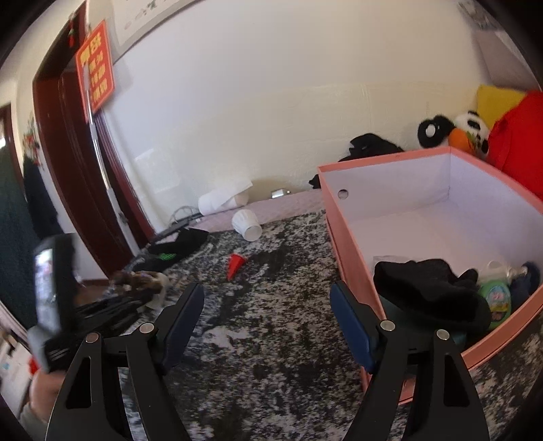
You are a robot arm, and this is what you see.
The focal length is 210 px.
Query: Quick one: depth of pixel [240, 226]? (Unit: cm)
Result: about 45.6cm
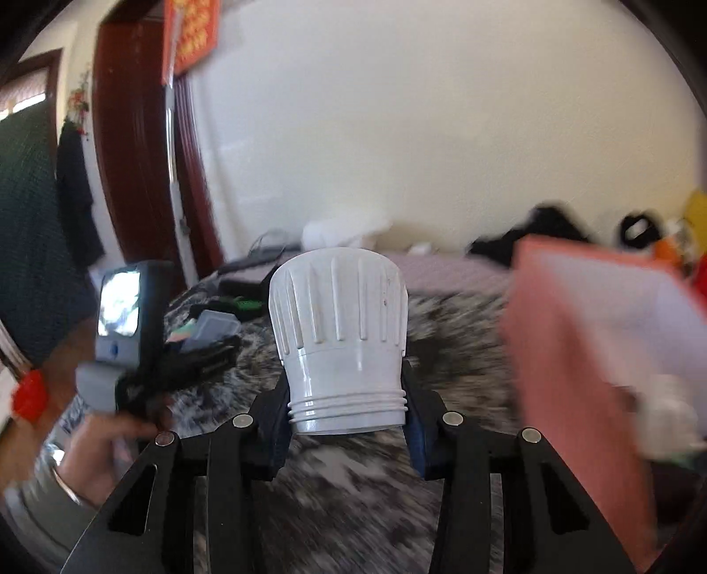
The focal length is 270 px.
Query: Quick one: depth of pixel [391, 418]? (Unit: cm)
Result: about 8.2cm
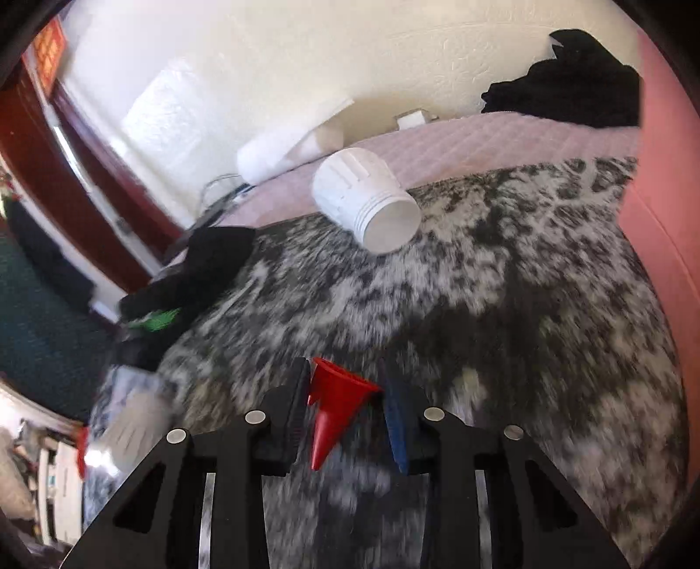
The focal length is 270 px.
Query: Quick one: depth of pixel [320, 306]? (Unit: cm)
Result: about 17.0cm
